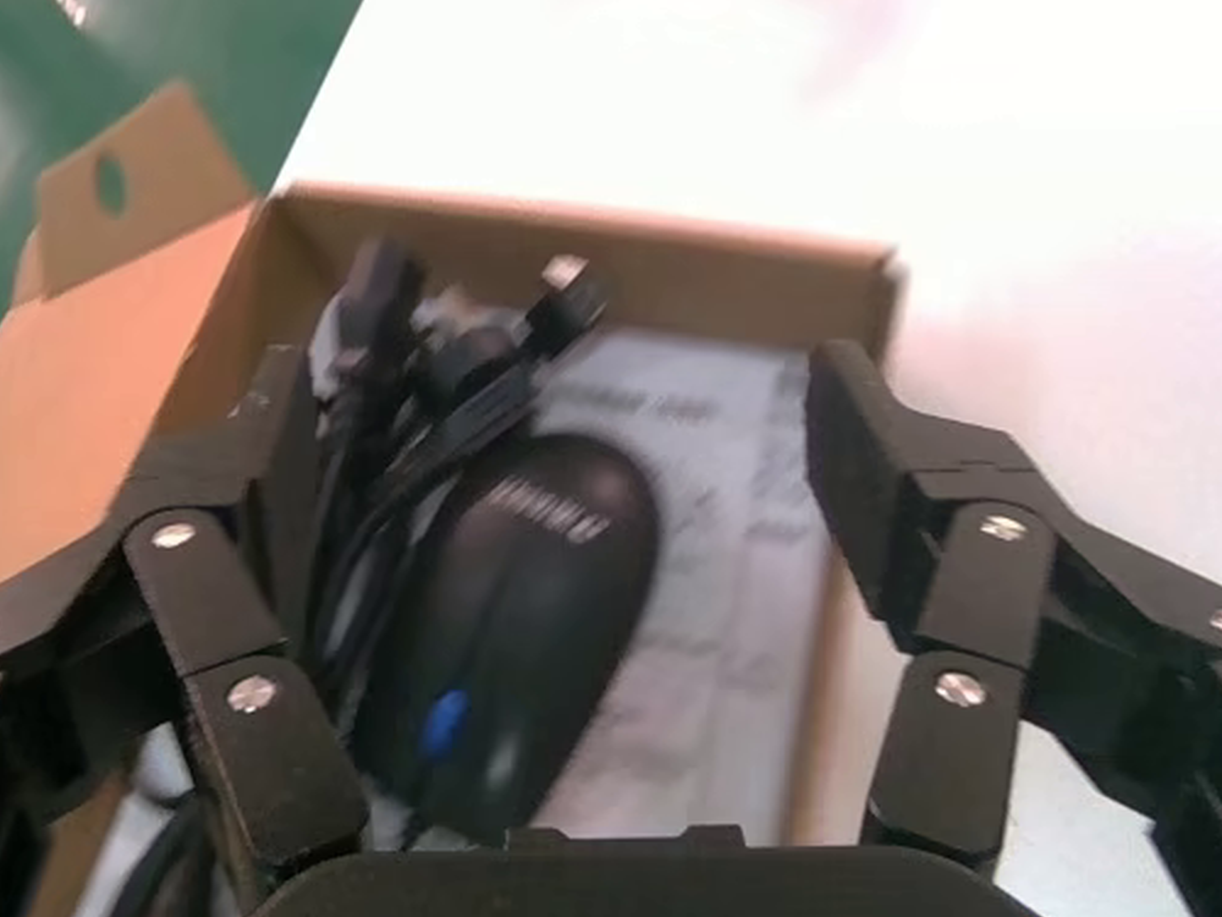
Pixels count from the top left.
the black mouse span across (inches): 2.2
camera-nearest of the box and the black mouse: black mouse
